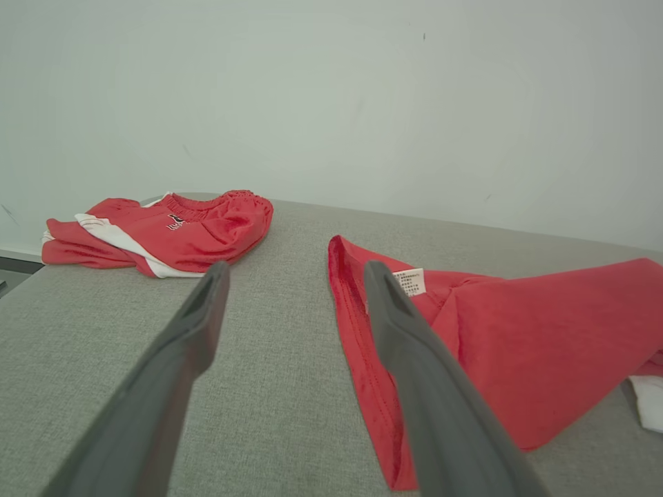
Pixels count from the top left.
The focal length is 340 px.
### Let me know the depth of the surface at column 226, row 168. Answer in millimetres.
Estimated at 644 mm.

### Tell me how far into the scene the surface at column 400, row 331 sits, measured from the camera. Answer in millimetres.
Estimated at 81 mm.

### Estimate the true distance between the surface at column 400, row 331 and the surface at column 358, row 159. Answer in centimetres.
approx 58.3 cm

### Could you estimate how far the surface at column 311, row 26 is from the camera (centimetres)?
Estimated at 54.6 cm.

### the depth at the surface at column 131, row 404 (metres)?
Somewhere near 0.057 m.

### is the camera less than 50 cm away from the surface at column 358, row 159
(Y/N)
N

